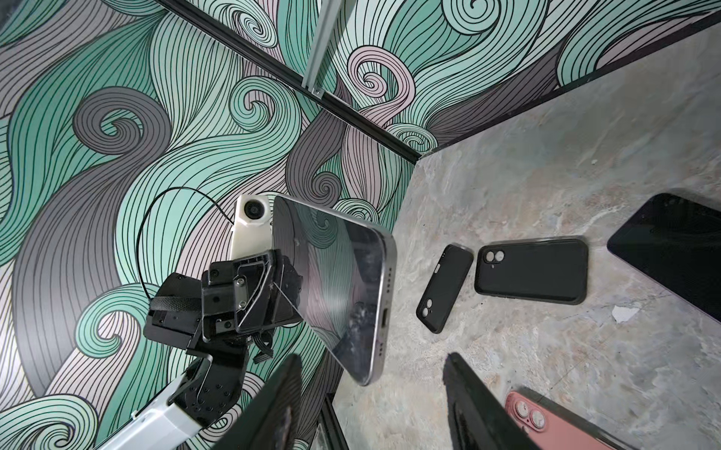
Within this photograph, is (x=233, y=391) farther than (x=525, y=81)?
No

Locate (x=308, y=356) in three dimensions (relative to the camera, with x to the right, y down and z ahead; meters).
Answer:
(-0.177, 0.360, 0.720)

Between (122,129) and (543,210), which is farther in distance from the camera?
(122,129)

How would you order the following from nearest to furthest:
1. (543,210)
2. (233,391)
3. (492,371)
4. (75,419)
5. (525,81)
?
(233,391), (492,371), (543,210), (525,81), (75,419)

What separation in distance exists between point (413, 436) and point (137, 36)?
97.0cm

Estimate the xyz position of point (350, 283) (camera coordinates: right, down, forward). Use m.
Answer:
(-0.010, 0.028, 0.122)

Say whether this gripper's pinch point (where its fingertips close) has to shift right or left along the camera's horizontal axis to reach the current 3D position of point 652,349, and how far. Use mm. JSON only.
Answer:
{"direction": "right", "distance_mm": 250}

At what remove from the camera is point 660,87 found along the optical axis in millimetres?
296

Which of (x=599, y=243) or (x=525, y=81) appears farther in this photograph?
(x=525, y=81)

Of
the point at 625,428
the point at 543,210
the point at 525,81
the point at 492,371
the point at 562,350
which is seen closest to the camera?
the point at 625,428

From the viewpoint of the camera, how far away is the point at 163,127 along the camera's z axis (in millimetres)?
607

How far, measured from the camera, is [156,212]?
59.8 cm

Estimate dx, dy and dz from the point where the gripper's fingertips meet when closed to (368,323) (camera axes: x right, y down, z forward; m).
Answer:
(0.000, -0.008, 0.018)

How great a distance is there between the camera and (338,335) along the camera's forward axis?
131mm

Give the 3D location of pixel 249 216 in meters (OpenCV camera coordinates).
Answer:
(-0.139, -0.005, 0.290)

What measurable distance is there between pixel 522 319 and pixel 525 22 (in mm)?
411

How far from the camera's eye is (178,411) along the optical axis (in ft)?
0.98

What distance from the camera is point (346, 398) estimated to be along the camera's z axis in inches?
25.04

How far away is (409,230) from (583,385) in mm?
460

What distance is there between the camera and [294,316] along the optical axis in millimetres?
262

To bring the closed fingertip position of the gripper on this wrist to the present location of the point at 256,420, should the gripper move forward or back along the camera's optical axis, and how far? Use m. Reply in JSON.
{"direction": "back", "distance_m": 0.032}

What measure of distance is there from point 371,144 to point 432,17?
40.3cm

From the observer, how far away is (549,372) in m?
0.28

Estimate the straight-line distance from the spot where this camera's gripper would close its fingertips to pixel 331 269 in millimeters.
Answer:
54

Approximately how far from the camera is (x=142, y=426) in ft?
0.98

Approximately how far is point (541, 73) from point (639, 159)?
235 millimetres

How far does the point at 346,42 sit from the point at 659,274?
0.61 metres
